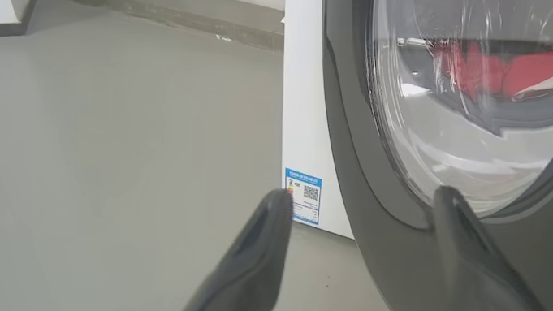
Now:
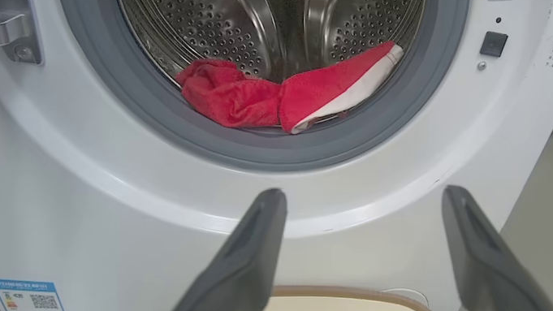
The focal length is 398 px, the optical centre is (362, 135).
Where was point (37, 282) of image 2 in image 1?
[312, 177]
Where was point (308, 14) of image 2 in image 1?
[531, 17]
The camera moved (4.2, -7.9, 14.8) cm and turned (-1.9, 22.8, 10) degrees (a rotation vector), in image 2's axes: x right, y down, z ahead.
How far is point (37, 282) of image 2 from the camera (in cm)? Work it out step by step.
In image 1: (312, 177)
Lens distortion: too large to triangulate
Estimated depth ≈ 42.5 cm
